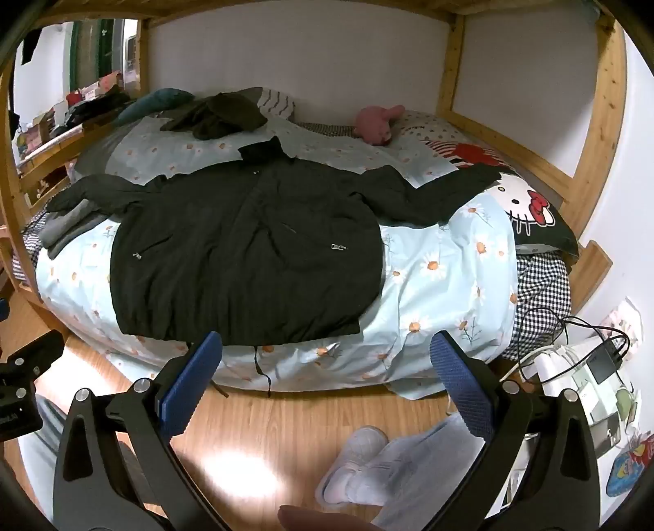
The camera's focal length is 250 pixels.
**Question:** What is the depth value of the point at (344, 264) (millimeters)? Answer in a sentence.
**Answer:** Looking through the camera, the point at (344, 264) is about 413 millimeters away.

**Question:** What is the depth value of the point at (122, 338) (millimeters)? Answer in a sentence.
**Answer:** Looking through the camera, the point at (122, 338) is about 416 millimeters away.

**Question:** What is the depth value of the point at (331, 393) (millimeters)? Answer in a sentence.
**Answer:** Looking through the camera, the point at (331, 393) is about 717 millimeters away.

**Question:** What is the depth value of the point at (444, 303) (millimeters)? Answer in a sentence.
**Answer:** Looking through the camera, the point at (444, 303) is about 430 millimeters away.

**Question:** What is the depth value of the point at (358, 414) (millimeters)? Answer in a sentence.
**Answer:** Looking through the camera, the point at (358, 414) is about 668 millimeters away.

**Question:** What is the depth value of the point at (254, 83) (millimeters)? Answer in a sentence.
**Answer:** Looking through the camera, the point at (254, 83) is about 1134 millimeters away.

